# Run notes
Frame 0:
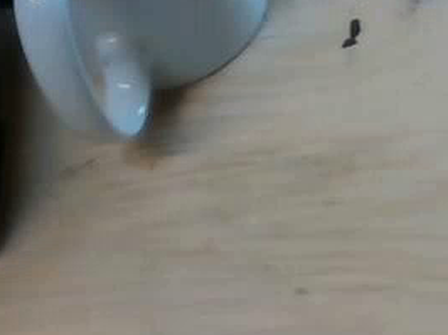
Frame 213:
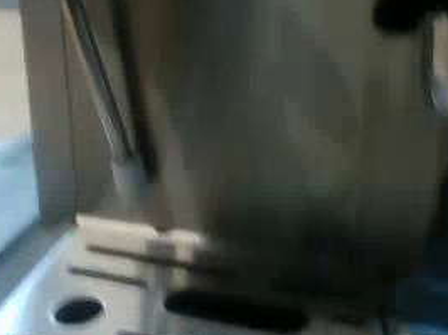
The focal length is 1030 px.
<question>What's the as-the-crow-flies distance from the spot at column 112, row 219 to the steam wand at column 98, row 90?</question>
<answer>6.5 centimetres</answer>
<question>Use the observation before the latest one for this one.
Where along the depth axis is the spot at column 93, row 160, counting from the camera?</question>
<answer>37.5 centimetres</answer>
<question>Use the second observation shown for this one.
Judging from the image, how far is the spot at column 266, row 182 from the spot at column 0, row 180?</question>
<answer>14.9 centimetres</answer>
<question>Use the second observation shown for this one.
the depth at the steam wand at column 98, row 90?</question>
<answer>40.3 centimetres</answer>
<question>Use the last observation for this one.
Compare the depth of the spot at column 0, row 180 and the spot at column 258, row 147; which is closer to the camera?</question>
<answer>The spot at column 258, row 147</answer>
